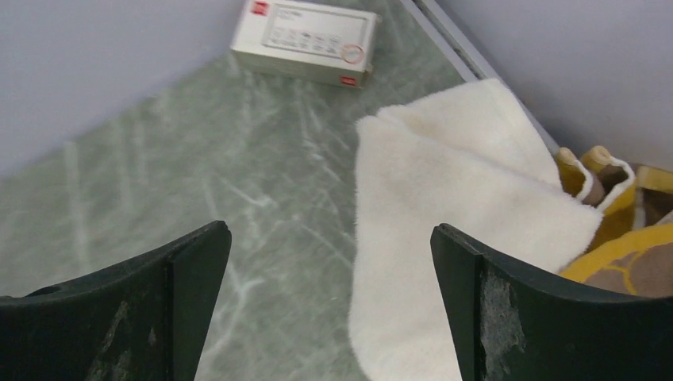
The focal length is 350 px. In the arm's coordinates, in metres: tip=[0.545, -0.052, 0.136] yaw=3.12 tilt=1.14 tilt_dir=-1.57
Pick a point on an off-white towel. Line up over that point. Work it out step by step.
Off-white towel: at (456, 167)
Going straight down, the gripper lands at: (344, 255)
Offset right in the image ~ 0.075 m
Offset up in the image ~ 0.051 m
Image right, in the arm's axes = (cos(yaw), sin(yaw)) = (cos(3.12), sin(3.12)) = (-1.000, 0.022)
Image up, in the arm's axes = (-sin(yaw), cos(yaw)) = (-0.022, -1.000)
Move = offset right * image right + offset up * image up = 0.075 * (-1.000, 0.022) + 0.051 * (-0.022, -1.000) = (-0.076, -0.049) m
Target = tip + move = (0.545, -0.052) + (-0.076, -0.049) = (0.469, -0.101) m
Length of the move = sqrt((-0.076)**2 + (-0.049)**2) = 0.090 m
Lined up before the move (within 0.02 m)? 0.090 >= 0.02, so no
